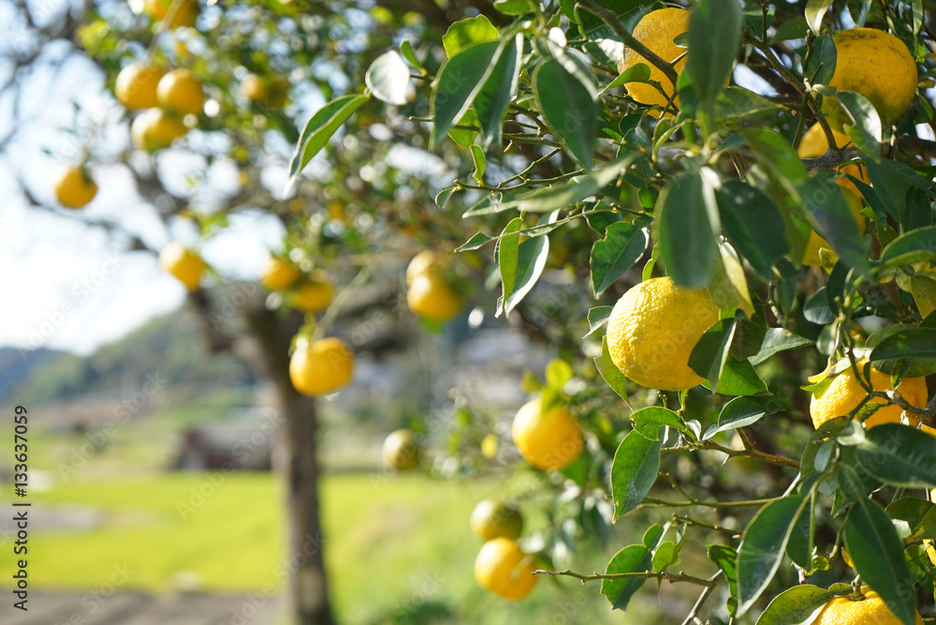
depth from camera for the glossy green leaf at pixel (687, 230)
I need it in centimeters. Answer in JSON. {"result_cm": 42.0}
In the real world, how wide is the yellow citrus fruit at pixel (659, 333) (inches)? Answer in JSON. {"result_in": 2.9}
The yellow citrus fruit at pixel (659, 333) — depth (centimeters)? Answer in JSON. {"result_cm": 57.8}
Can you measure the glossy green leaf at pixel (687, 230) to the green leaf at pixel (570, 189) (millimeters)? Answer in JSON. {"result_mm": 63}
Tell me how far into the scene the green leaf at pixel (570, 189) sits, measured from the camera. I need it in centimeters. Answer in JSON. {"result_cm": 43.5}
